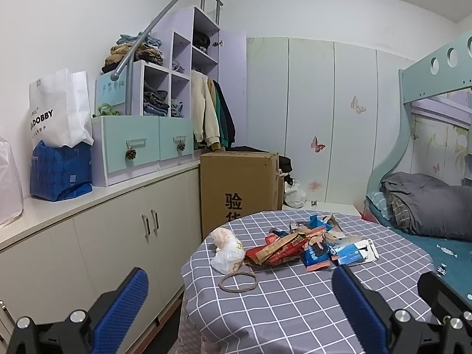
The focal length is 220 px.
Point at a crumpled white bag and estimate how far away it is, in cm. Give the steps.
Location: (226, 253)
Edges: (215, 251), (244, 250)
Span in pixels = √((244 - 215)² + (251 - 250)²) = 29 px
Physical span ≈ 5.9 cm
Distance from the camera = focal length × physical span / span in pixels = 220 × 5.9 / 29 = 44.8 cm
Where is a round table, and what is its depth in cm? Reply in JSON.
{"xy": [284, 322], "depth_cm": 29.2}
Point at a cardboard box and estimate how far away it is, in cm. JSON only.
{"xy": [238, 187], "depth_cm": 133.5}
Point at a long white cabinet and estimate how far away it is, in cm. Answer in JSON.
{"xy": [55, 249], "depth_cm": 49.4}
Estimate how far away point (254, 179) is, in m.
1.296
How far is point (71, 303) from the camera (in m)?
0.537
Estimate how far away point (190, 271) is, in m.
0.429
